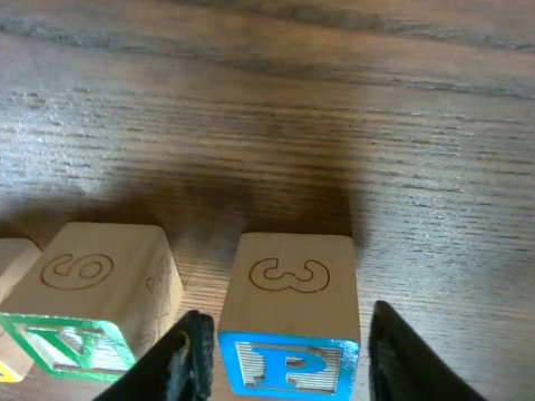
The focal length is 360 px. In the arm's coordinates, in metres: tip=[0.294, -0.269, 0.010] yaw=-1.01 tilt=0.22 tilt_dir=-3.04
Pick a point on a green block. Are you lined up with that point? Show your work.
Green block: at (78, 346)
Going straight down, the gripper lands at: (274, 328)
Offset right in the picture ≈ -0.046 m
Offset up in the picture ≈ 0.004 m
Picture right, in the arm's axes = (cos(yaw), sin(yaw)) = (cos(-1.01), sin(-1.01)) = (0.532, -0.847)
Picture up, in the arm's axes = (-sin(yaw), cos(yaw)) = (0.847, 0.532)
Move = offset right · picture right + offset up · picture up = -0.046 · (0.532, -0.847) + 0.004 · (0.847, 0.532) = (-0.021, 0.041) m
Goal = tip + move = (0.294, -0.269) + (-0.021, 0.041) = (0.273, -0.228) m
Distance to move = √((-0.021)² + 0.041²) = 0.046 m
Lined up (within 0.02 m)? 0.046 ≥ 0.02, so no
